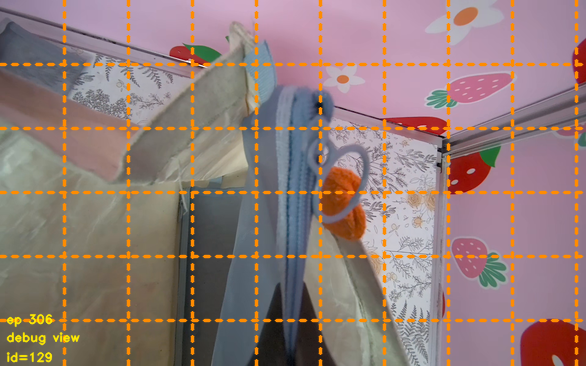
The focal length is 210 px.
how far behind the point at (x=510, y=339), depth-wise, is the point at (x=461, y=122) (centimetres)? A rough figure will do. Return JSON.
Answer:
{"value_cm": 8}
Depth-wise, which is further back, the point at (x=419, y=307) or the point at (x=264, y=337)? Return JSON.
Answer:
{"value": "point at (x=419, y=307)"}
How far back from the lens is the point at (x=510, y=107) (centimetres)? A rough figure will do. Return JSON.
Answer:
{"value_cm": 31}
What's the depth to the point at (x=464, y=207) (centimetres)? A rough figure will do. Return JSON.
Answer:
{"value_cm": 39}
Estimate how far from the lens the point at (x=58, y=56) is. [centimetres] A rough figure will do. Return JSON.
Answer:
{"value_cm": 30}
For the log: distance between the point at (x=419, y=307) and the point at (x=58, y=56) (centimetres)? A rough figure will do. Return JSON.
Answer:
{"value_cm": 68}
